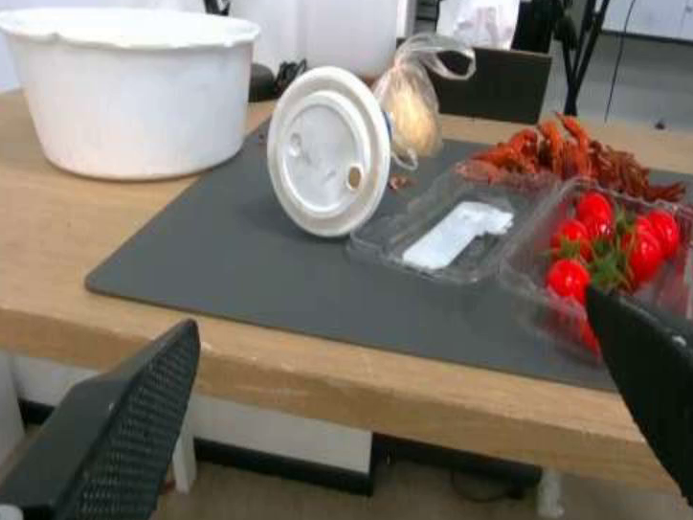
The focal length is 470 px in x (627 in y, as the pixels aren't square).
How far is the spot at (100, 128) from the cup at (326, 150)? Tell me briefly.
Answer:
Straight line: 201 mm.
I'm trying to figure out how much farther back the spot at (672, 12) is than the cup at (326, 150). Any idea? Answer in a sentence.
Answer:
Depth difference is 2014 mm.
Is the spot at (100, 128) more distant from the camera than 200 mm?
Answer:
yes
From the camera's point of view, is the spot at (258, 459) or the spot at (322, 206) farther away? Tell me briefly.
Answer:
Probably the spot at (258, 459).
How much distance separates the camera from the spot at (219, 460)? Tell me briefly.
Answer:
About 1216 mm.
